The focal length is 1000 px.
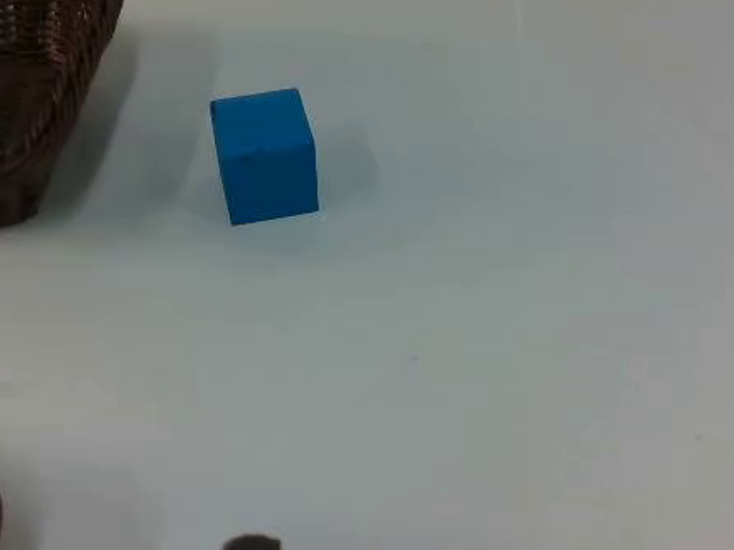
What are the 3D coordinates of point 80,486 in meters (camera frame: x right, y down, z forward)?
(-0.126, 0.093, 0.436)

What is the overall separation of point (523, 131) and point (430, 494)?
25.5 cm

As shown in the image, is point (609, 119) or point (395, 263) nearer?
point (395, 263)

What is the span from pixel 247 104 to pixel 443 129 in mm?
127

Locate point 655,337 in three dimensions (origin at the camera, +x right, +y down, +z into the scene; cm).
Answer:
(13.9, 3.1, 49.5)

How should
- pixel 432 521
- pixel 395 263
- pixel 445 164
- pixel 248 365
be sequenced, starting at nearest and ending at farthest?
1. pixel 432 521
2. pixel 248 365
3. pixel 395 263
4. pixel 445 164

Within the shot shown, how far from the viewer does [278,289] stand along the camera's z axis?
0.52m

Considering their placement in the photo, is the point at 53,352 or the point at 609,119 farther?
the point at 609,119

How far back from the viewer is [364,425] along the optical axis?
0.46 meters

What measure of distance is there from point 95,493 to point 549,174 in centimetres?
30.5

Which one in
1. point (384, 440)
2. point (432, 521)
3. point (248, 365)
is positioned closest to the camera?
point (432, 521)

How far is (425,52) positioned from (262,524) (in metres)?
0.35

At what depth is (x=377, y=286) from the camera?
1.700 ft

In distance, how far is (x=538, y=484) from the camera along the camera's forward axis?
0.44 metres

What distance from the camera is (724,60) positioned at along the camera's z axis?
2.130 ft

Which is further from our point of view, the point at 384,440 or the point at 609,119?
the point at 609,119

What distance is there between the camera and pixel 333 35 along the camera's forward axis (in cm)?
67.1

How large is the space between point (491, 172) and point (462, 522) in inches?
8.90

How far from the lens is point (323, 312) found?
0.51 meters

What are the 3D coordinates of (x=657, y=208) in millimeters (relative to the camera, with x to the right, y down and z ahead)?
(156, -35, 557)

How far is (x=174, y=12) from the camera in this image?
69.1 cm

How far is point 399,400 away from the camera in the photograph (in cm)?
46.9

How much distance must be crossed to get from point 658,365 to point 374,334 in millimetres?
135
